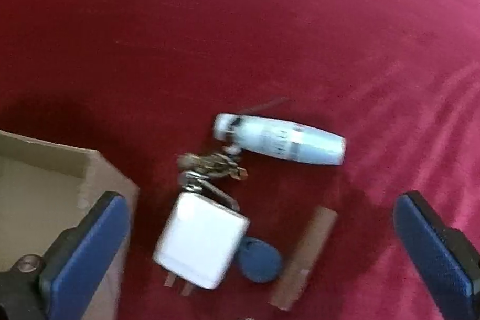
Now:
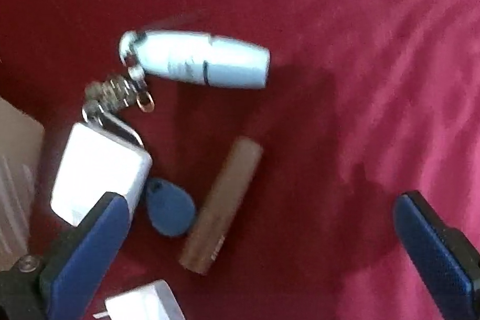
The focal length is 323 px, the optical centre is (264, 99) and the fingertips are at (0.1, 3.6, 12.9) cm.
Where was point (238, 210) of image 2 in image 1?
[317, 261]
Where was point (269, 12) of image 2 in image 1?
[336, 98]
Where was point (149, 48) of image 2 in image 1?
[245, 130]
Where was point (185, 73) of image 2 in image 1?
[275, 152]
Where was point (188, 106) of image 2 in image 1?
[275, 178]
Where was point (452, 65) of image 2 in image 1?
[479, 141]
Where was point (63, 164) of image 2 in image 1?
[170, 225]
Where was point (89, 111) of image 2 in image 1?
[189, 180]
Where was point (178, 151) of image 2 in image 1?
[267, 214]
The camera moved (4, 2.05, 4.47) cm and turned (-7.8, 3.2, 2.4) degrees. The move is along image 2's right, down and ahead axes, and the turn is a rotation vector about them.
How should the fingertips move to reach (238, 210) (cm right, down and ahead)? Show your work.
In image 1: (317, 261)
Lens distortion: too large to triangulate
Estimated depth ≈ 16.2 cm
Right of the camera ≈ -1.4 cm
Down from the camera ≈ 5.8 cm
From the fingertips = (right, down, depth) - fingertips = (-1.4, 5.8, 16.2) - (0.1, 3.6, 12.9) = (-1.5, 2.2, 3.3) cm
Would closing now pinch that exact spot? no
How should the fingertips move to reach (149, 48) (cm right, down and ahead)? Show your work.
In image 1: (245, 130)
Lens distortion: too large to triangulate
Estimated depth ≈ 16.9 cm
Right of the camera ≈ -6.4 cm
Down from the camera ≈ -2.8 cm
From the fingertips = (right, down, depth) - fingertips = (-6.4, -2.8, 16.9) - (0.1, 3.6, 12.9) = (-6.5, -6.4, 4.0) cm
Would closing now pinch that exact spot? no
